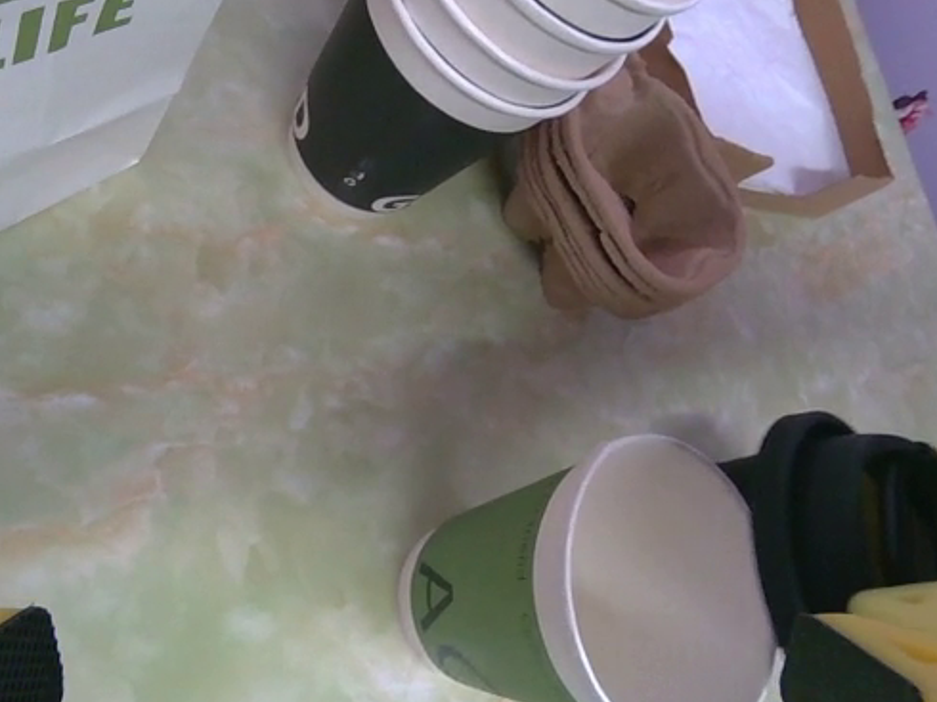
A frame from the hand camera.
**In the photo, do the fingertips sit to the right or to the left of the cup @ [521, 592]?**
Left

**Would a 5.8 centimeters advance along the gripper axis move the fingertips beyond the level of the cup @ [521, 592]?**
No

